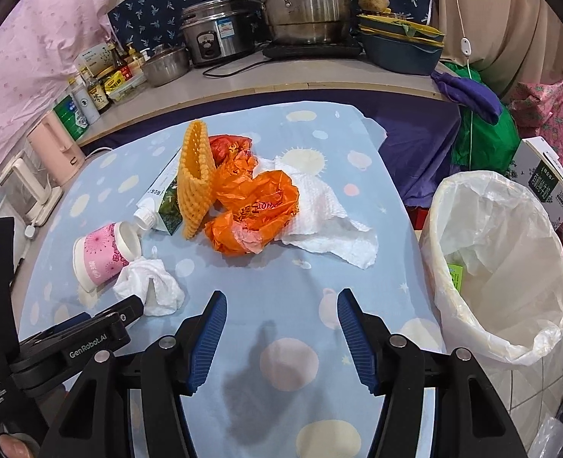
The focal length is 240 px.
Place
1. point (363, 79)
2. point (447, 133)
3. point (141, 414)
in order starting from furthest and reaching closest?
point (447, 133)
point (363, 79)
point (141, 414)

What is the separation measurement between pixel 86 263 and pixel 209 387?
19.7 cm

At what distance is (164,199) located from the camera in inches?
9.75

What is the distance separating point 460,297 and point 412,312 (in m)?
0.05

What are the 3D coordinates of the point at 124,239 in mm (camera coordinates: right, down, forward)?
(-177, 11, 224)

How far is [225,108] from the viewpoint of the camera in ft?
1.57

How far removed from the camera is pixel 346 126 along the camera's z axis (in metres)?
0.36

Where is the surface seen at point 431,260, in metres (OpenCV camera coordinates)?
(0.140, 0.028, 0.186)

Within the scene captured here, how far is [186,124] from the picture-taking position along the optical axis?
435 mm

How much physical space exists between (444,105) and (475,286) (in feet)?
1.56

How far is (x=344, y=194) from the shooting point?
0.27m

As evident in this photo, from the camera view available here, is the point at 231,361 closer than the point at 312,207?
Yes

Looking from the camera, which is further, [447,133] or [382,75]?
[447,133]

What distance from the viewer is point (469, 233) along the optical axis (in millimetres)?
288

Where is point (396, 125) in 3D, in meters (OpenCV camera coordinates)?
(0.320, -0.290, 0.559)

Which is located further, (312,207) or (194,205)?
(312,207)

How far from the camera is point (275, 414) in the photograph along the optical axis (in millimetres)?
148

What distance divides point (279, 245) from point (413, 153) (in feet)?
1.98

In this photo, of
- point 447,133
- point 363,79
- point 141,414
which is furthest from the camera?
point 447,133

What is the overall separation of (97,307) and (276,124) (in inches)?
15.14

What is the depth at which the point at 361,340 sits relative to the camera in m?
0.08

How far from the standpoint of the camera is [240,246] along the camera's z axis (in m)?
0.20

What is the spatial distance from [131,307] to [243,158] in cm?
20.6
